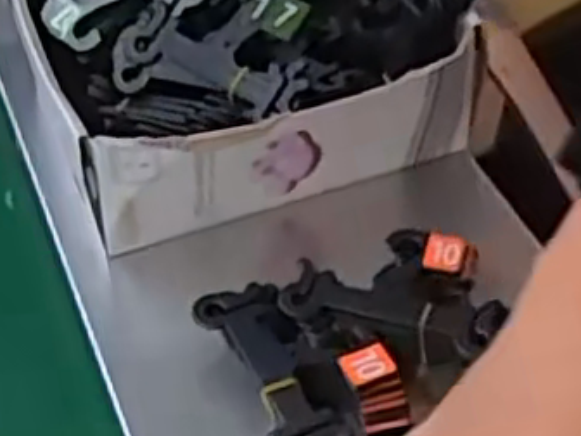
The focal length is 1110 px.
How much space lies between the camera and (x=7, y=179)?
66.7 cm

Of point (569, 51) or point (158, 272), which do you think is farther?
point (569, 51)

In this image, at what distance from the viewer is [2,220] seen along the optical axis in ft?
2.140

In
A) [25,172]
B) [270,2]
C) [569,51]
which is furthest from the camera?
[569,51]

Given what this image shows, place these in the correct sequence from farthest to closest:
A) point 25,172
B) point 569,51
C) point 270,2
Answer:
point 569,51
point 25,172
point 270,2

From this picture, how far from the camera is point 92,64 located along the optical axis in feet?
2.013

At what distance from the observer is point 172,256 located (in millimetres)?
611

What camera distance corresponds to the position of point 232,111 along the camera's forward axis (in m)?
0.573

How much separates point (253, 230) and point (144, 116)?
0.296 feet

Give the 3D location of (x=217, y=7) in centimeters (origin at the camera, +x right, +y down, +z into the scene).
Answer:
(-4.0, -11.3, 60.4)

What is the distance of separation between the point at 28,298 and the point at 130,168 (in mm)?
118

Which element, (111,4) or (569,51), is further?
(569,51)

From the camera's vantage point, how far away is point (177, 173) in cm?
55.3

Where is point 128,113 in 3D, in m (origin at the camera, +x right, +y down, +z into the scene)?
(-0.086, -0.056, 0.586)

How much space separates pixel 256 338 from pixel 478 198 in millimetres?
183

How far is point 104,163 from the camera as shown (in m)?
0.546

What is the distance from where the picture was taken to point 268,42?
0.594m

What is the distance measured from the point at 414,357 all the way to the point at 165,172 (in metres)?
0.152

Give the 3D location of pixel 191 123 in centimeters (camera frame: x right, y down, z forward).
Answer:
(-5.1, -4.8, 56.6)

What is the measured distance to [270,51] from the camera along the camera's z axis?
1.947ft

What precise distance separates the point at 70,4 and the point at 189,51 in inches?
3.26

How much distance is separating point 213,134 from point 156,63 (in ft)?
0.267

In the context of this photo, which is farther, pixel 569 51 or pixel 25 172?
pixel 569 51
